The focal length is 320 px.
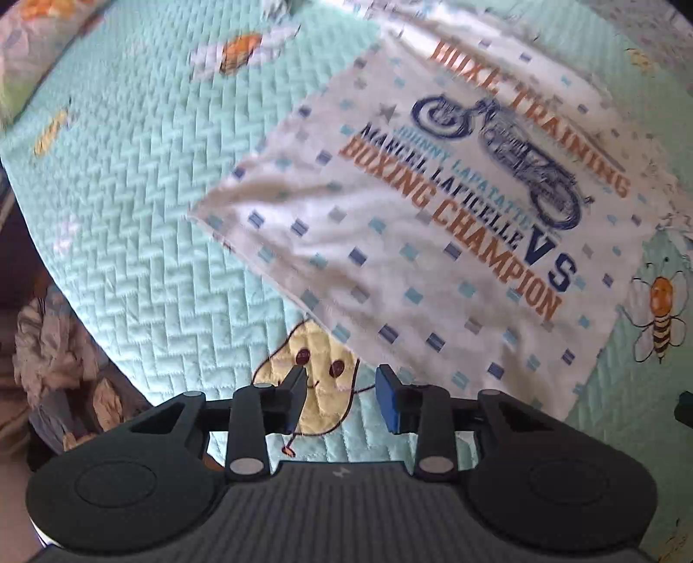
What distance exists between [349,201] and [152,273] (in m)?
0.172

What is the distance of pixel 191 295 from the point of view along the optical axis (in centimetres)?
23.0

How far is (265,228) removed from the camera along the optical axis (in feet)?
0.763

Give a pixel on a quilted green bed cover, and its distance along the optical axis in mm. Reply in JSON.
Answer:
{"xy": [143, 225], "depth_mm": 245}

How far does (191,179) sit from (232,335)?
14.4 centimetres

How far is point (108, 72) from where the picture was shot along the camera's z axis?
0.999ft

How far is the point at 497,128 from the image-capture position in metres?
0.229

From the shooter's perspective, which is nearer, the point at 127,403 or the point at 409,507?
the point at 409,507

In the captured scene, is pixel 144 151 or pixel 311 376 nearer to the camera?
pixel 311 376

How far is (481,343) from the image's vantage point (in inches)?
8.02

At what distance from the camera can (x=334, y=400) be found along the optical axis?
0.209 metres

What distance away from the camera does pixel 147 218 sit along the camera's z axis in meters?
0.246

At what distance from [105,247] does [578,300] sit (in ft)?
1.368

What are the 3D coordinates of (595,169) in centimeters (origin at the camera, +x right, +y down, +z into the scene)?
(23.7, -11.6, 21.4)

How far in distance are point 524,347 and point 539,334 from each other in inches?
0.61

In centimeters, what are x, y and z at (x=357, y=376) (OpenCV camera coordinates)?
(1.1, 5.5, 21.0)

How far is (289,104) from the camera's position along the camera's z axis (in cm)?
25.4

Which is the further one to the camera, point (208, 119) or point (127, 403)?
point (127, 403)
